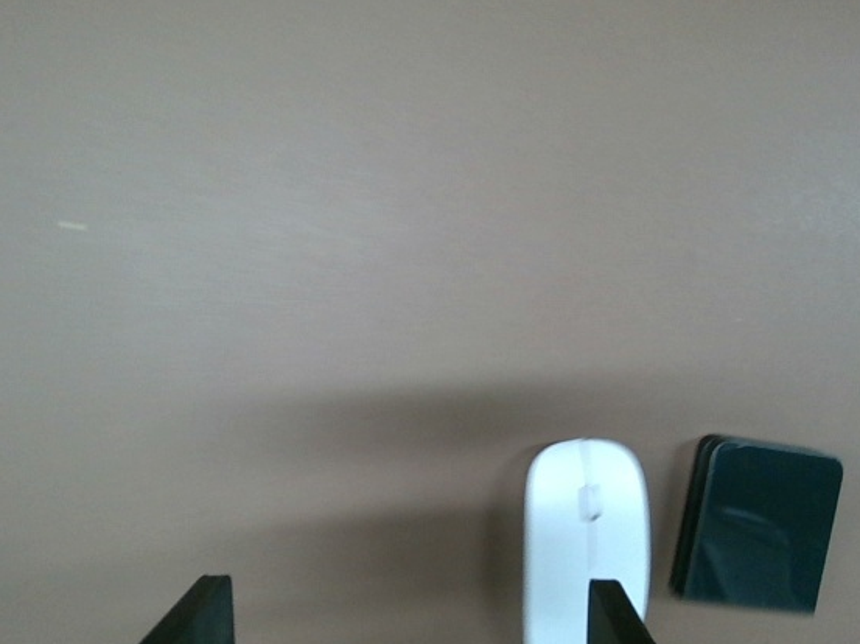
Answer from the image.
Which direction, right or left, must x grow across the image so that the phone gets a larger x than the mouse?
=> Right
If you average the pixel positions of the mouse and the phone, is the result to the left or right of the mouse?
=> Right
